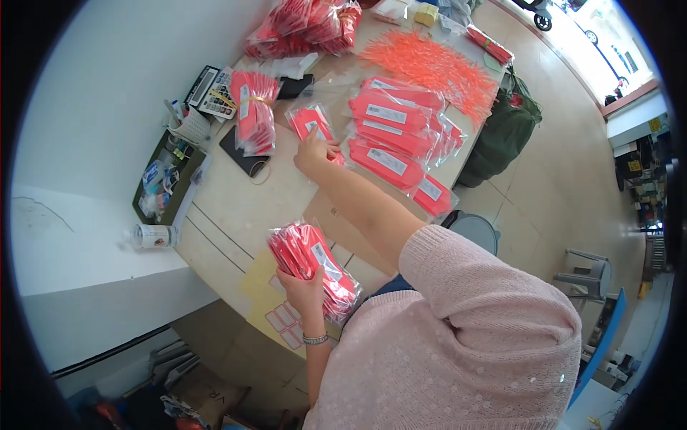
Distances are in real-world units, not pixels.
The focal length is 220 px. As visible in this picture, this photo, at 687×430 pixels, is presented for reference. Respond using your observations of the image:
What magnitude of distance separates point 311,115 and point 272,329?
56.8 cm

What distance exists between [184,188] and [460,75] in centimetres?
93.1

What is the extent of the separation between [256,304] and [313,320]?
0.746 feet

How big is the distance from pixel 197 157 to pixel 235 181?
0.500ft

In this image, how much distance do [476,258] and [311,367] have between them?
0.349 meters

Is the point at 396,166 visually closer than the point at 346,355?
No

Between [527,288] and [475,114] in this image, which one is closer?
[527,288]

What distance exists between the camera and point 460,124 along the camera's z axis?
0.529 m

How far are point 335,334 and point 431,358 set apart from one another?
295mm

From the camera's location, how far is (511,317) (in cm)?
12.0

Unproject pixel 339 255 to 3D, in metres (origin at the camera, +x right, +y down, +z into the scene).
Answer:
(-0.017, 0.093, 0.507)

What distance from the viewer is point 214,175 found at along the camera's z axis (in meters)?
0.533

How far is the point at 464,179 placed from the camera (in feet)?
3.721

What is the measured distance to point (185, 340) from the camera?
4.411ft

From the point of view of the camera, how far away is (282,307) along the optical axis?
50.9 cm

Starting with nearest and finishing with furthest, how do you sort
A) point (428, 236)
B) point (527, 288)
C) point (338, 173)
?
point (527, 288)
point (428, 236)
point (338, 173)

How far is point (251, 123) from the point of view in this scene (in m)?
0.427

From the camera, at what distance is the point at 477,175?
103.4cm

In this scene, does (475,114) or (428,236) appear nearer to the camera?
(428,236)

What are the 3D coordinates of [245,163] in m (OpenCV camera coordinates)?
(-0.264, -0.137, 0.521)

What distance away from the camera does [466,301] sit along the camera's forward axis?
0.511ft

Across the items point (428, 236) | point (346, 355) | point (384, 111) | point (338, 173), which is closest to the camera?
point (428, 236)

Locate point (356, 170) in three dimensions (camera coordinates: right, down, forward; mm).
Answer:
(23, -110, 529)
